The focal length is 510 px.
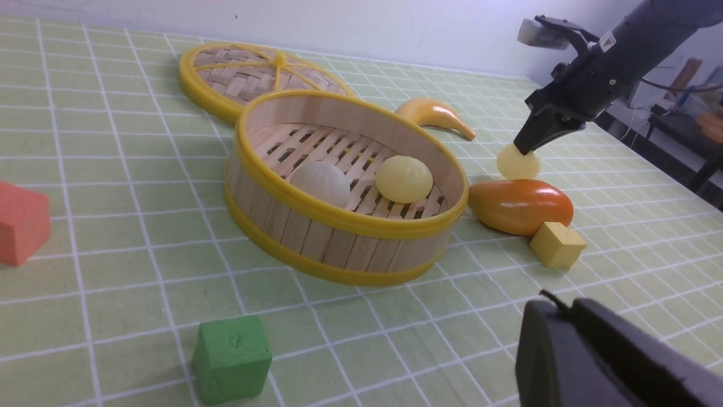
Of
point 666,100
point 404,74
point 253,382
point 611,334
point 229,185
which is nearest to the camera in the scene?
point 611,334

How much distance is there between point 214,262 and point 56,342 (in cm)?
11.4

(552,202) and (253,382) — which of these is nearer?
(253,382)

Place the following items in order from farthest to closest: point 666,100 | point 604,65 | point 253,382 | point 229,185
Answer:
1. point 666,100
2. point 604,65
3. point 229,185
4. point 253,382

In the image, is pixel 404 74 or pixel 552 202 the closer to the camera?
pixel 552 202

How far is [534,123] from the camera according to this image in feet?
1.87

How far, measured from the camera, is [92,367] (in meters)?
0.28

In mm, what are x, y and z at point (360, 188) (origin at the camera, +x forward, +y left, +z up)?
(478, 4, 20)

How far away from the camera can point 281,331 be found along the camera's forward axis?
13.60 inches

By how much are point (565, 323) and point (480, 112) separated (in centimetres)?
81.9

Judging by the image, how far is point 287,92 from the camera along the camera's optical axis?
503mm

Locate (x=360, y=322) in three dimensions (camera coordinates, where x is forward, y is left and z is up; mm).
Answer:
(377, 3, -83)

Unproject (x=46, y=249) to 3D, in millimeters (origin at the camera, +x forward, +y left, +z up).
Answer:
(336, 208, -26)

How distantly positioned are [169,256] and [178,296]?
3.9 cm

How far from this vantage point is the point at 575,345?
9.5 centimetres

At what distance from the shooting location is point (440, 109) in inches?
28.14

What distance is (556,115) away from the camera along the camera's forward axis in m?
0.55

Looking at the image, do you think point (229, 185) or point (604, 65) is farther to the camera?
point (604, 65)

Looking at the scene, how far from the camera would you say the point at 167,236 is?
1.254ft

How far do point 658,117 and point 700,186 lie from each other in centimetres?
37.0

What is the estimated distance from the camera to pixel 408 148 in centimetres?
54.4

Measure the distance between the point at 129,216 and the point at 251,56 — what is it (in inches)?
12.75

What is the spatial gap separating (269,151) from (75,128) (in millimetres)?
169
